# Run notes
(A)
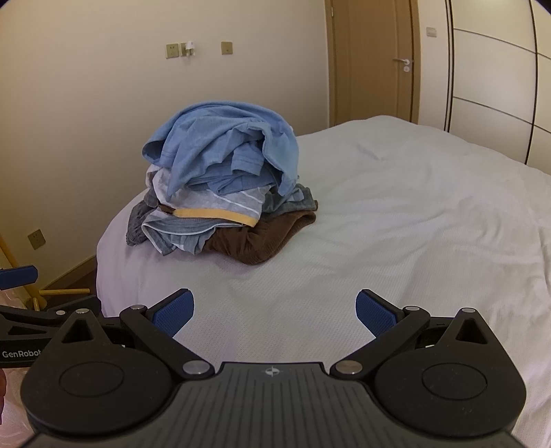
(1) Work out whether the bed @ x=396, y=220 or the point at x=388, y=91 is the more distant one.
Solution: The point at x=388, y=91.
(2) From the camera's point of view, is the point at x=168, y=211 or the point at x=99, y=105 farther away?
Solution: The point at x=99, y=105.
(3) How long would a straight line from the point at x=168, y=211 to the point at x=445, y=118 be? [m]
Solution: ~2.188 m.
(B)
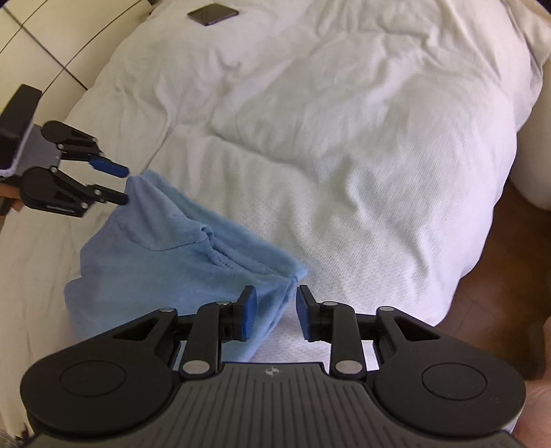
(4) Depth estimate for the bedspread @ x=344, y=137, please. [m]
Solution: ~0.210 m.
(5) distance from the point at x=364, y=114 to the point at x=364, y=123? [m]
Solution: ~0.011 m.
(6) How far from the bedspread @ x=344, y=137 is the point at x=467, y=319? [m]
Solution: ~0.671 m.
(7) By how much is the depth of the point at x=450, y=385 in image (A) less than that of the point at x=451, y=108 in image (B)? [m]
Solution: 0.138 m.
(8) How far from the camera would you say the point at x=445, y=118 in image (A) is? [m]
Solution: ~1.605 m.
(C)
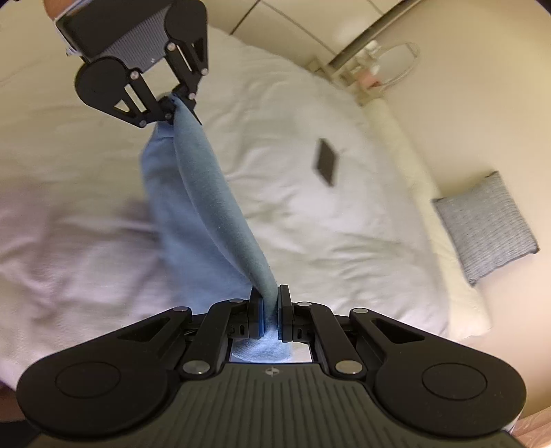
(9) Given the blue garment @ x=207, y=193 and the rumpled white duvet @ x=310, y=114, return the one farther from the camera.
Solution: The rumpled white duvet.
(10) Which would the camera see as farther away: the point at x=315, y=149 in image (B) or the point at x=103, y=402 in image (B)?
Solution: The point at x=315, y=149 in image (B).
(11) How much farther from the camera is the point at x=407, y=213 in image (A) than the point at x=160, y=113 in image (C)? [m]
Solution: 0.236 m.
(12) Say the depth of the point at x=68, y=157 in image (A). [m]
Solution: ~0.978 m.
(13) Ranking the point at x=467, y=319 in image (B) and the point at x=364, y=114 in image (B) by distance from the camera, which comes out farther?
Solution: The point at x=467, y=319 in image (B).
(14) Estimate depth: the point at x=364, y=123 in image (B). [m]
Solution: ~0.209 m.
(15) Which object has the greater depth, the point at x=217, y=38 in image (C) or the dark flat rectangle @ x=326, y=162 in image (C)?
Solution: The point at x=217, y=38 in image (C).
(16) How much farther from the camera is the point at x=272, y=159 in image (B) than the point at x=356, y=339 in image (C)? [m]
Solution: 0.160 m.
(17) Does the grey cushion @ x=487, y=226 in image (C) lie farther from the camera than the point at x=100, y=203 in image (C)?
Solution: Yep.
